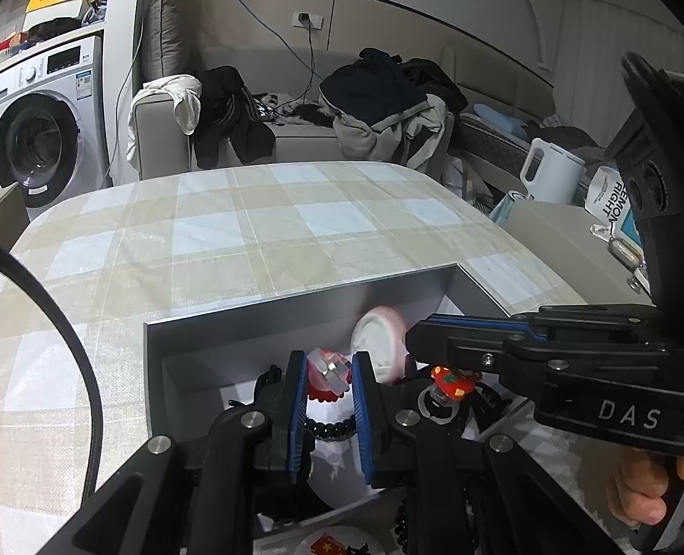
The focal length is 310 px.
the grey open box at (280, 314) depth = 5.8 inches
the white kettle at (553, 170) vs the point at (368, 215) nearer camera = the point at (368, 215)
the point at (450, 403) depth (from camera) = 5.1 inches
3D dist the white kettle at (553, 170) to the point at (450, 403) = 35.9 inches
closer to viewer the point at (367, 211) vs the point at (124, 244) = the point at (124, 244)
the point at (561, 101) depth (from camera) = 92.0 inches
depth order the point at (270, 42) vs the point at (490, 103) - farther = the point at (490, 103)
